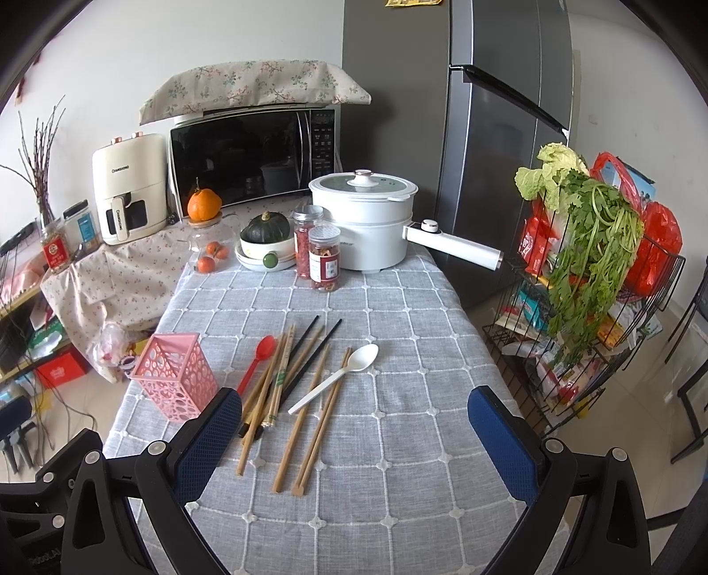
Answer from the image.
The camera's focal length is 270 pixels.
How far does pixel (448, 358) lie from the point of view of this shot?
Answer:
The camera sees pixel (448, 358) at a depth of 40.1 cm.
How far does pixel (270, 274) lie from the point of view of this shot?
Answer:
The camera sees pixel (270, 274) at a depth of 57.1 cm.
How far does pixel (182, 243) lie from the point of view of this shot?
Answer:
The camera sees pixel (182, 243) at a depth of 63.2 cm.
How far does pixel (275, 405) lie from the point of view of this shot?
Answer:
The camera sees pixel (275, 405) at a depth of 31.7 cm.
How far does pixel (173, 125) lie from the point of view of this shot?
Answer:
The camera sees pixel (173, 125) at a depth of 42.7 cm.
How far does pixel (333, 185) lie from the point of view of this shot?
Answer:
The camera sees pixel (333, 185) at a depth of 53.3 cm.
